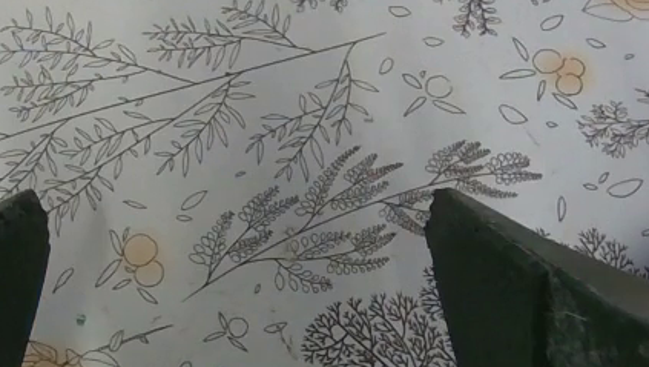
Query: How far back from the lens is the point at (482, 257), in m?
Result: 0.123 metres
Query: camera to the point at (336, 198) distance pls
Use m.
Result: 0.205 metres
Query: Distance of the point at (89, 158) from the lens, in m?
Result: 0.201 metres
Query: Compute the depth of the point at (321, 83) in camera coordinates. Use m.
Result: 0.214 metres
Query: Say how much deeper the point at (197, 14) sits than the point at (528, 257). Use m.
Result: 0.109 metres
